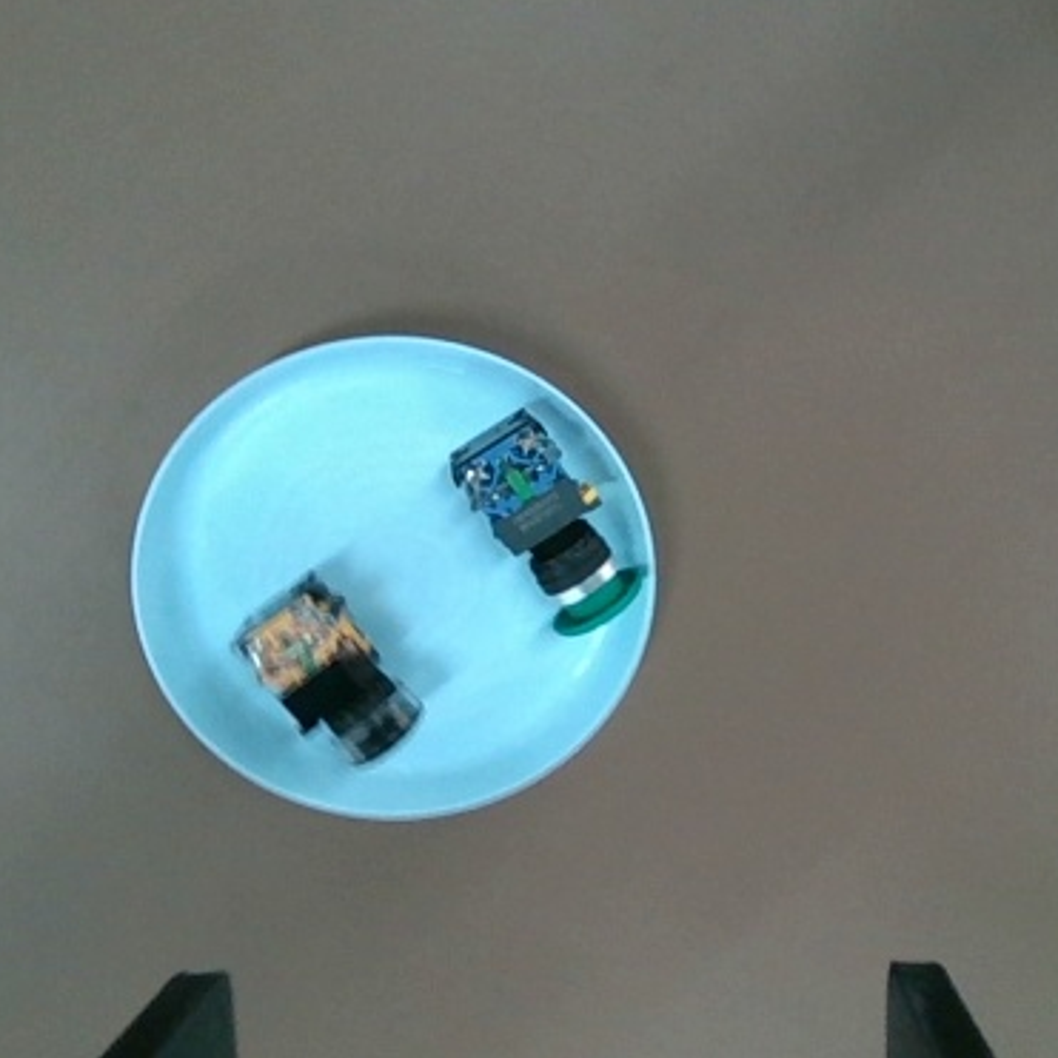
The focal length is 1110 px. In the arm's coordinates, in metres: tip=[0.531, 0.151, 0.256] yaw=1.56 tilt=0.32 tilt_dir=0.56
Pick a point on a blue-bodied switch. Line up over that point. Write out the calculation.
Blue-bodied switch: at (543, 523)
Going straight down, the gripper lands at: (484, 519)
Error right in the image ≈ 0.020 m
Error up in the image ≈ -0.003 m
Image right, in the arm's axes = (cos(yaw), sin(yaw)) = (cos(1.56), sin(1.56)) = (0.011, 1.000)
Image up, in the arm's axes = (-sin(yaw), cos(yaw)) = (-1.000, 0.011)
Move = error right · image right + error up · image up = 0.020 · (0.011, 1.000) + (-0.003) · (-1.000, 0.011) = (0.003, 0.020) m
Goal = tip + move = (0.531, 0.151) + (0.003, 0.020) = (0.534, 0.171) m
Distance to move = √(0.003² + 0.020²) = 0.02022 m
Lined up before moving (within 0.02 m)? 0.02022 ≥ 0.02, so no
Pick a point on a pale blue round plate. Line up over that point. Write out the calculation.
Pale blue round plate: at (201, 643)
Going straight down, the gripper lands at: (484, 519)
Error right in the image ≈ -0.106 m
Error up in the image ≈ -0.046 m
Image right, in the arm's axes = (cos(yaw), sin(yaw)) = (cos(1.56), sin(1.56)) = (0.011, 1.000)
Image up, in the arm's axes = (-sin(yaw), cos(yaw)) = (-1.000, 0.011)
Move = error right · image right + error up · image up = -0.106 · (0.011, 1.000) + (-0.046) · (-1.000, 0.011) = (0.045, -0.107) m
Goal = tip + move = (0.531, 0.151) + (0.045, -0.107) = (0.576, 0.044) m
Distance to move = √(0.045² + (-0.107)²) = 0.116 m
Lined up before moving (within 0.02 m)? 0.116 ≥ 0.02, so no
